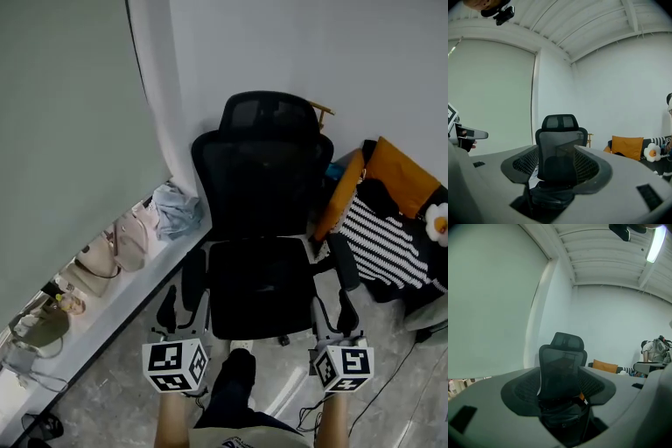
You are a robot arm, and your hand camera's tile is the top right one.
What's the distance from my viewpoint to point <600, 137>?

Roughly 132.6 cm.

